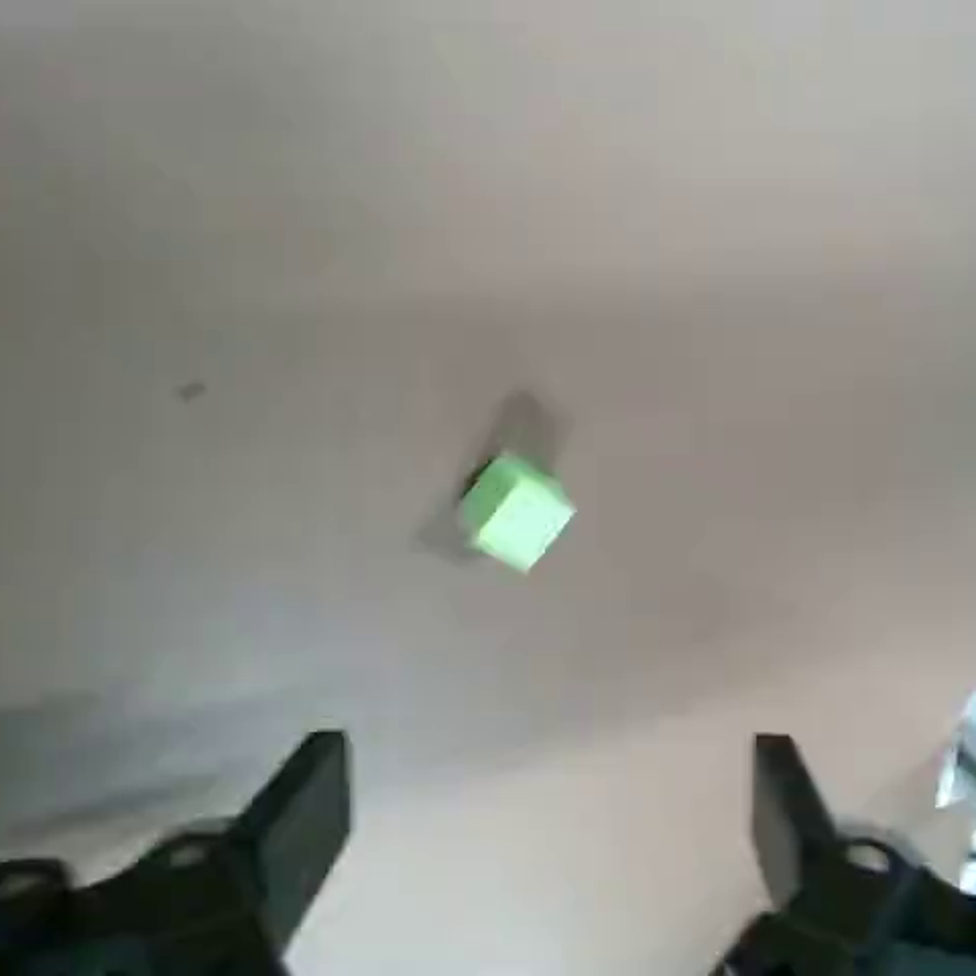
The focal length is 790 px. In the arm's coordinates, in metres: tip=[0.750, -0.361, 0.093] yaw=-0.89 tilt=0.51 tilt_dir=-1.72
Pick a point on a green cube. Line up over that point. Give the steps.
Green cube: pixel (515, 511)
Spot straight below the gripper: (467, 542)
Gap right in the image ≈ 0.010 m
Gap up in the image ≈ 0.019 m
Image right, in the arm's axes = (cos(yaw), sin(yaw)) = (cos(-0.89), sin(-0.89)) = (0.629, -0.777)
Image up, in the arm's axes = (-sin(yaw), cos(yaw)) = (0.777, 0.629)
Move = gap right * image right + gap up * image up = 0.010 * (0.629, -0.777) + 0.019 * (0.777, 0.629) = (0.021, 0.004) m
Goal = tip + move = (0.750, -0.361) + (0.021, 0.004) = (0.771, -0.357) m
Distance to move = sqrt(0.021^2 + 0.004^2) = 0.021 m
Lined up already (within 0.02 m)? 0.021 >= 0.02, so no
